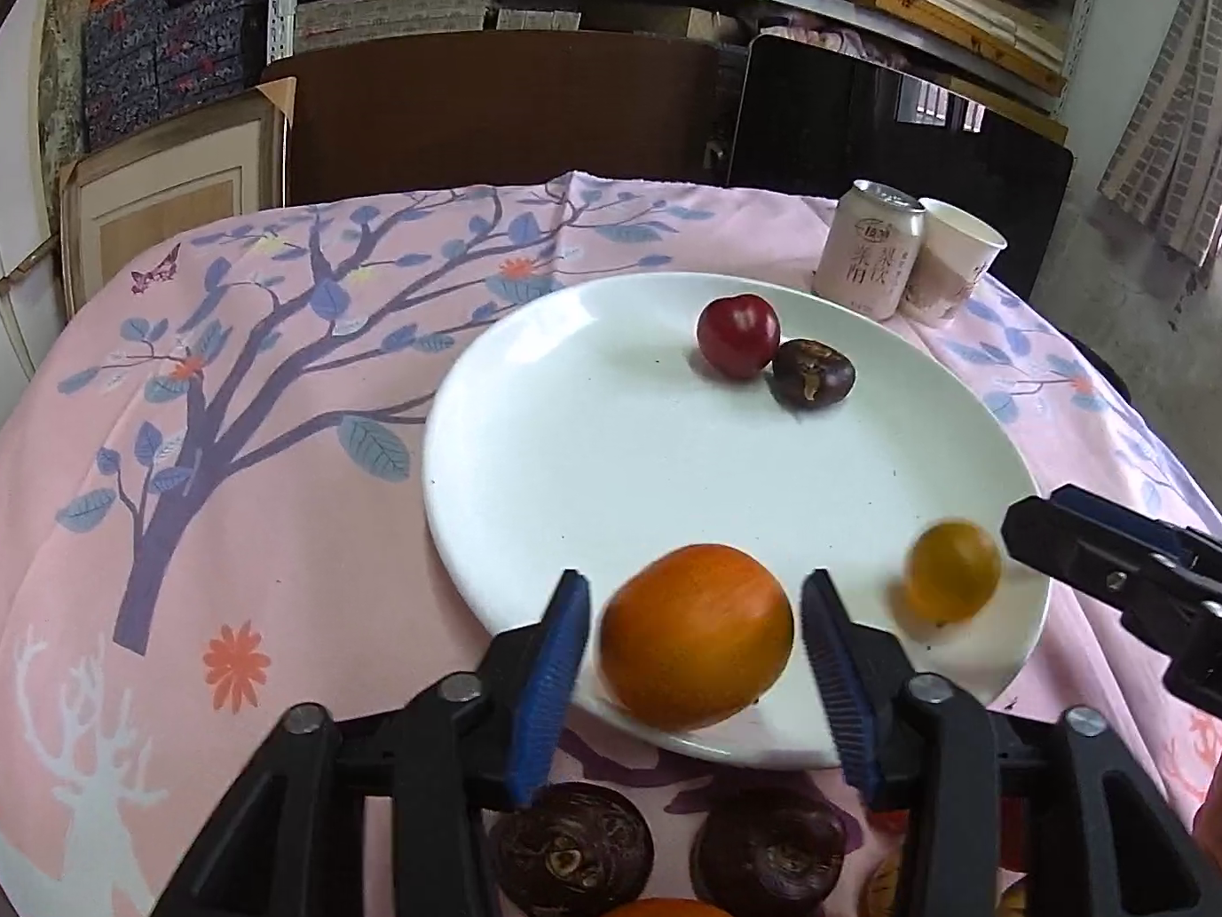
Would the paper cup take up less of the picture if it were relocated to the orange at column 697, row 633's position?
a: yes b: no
b
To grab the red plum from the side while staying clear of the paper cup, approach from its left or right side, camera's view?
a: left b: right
a
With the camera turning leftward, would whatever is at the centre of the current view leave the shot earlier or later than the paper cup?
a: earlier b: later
b
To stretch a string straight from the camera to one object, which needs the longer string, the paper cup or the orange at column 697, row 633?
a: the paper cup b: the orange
a
